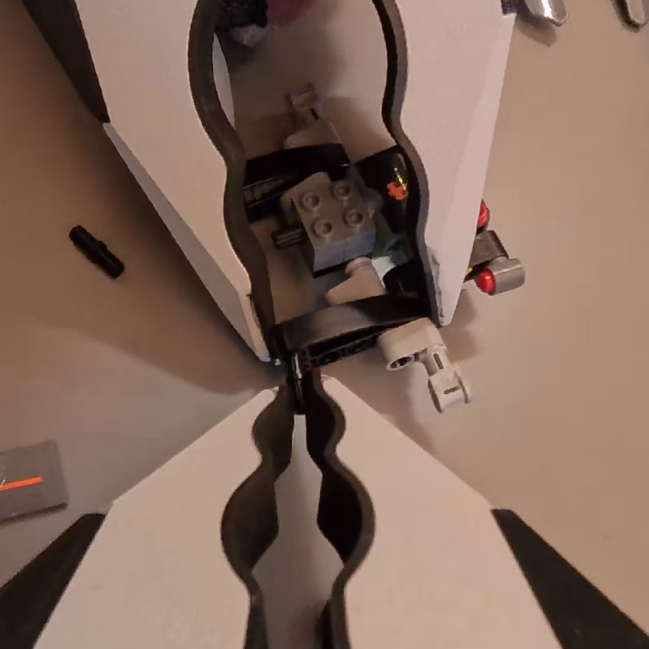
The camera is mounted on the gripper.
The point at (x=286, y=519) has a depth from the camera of 157 millimeters.
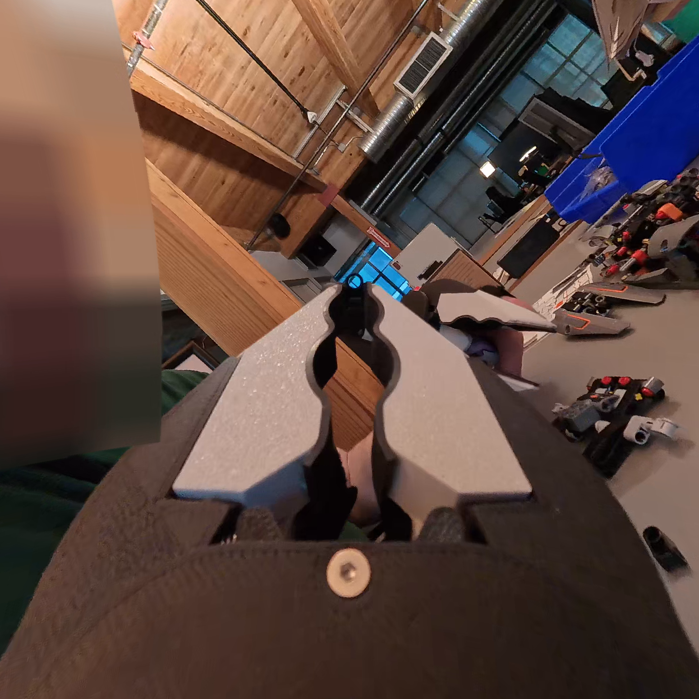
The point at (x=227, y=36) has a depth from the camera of 2768 millimeters.
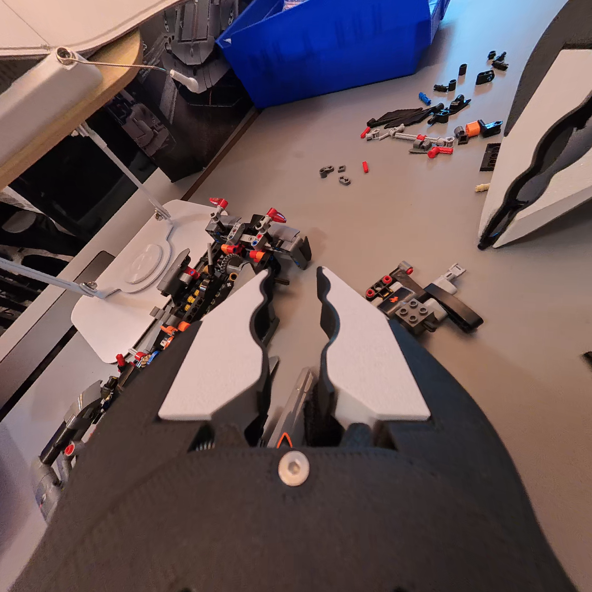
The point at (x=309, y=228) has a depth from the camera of 260 millimeters.
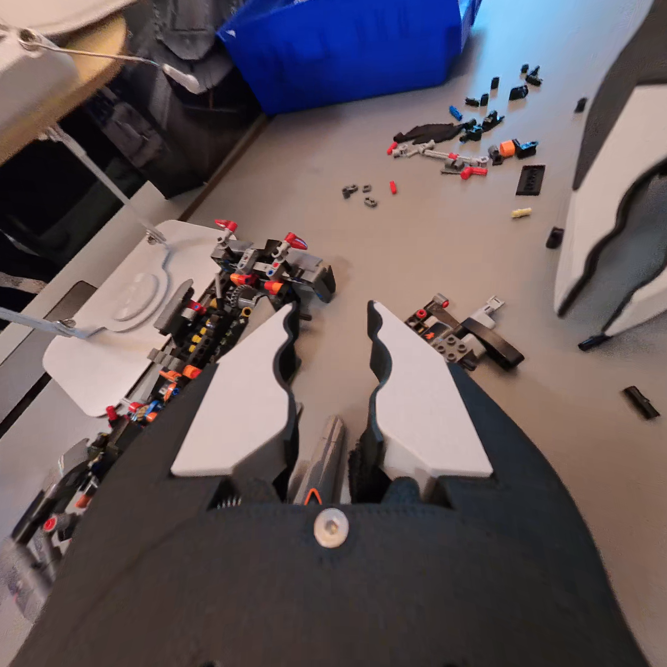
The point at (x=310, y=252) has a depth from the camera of 270 millimeters.
